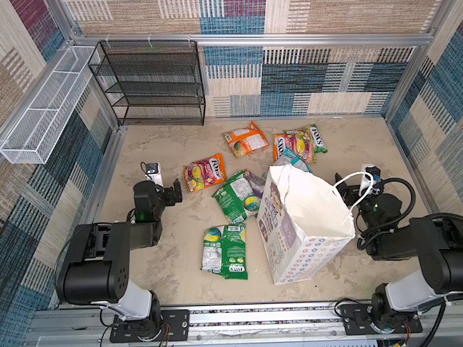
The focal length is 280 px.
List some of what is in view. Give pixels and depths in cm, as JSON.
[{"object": "white wire mesh basket", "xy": [34, 139], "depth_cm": 71.2}, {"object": "orange snack bag", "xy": [244, 141], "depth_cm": 111.2}, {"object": "black wire mesh shelf", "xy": [148, 83], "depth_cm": 113.5}]
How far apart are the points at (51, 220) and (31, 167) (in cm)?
17.3
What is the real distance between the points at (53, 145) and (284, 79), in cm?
82.1
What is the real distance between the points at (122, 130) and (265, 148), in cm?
62.3
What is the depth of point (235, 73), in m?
1.116
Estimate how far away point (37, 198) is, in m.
0.786
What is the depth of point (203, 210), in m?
0.964
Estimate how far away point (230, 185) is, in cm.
95.9
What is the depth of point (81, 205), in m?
1.001
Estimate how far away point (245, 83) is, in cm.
115.4
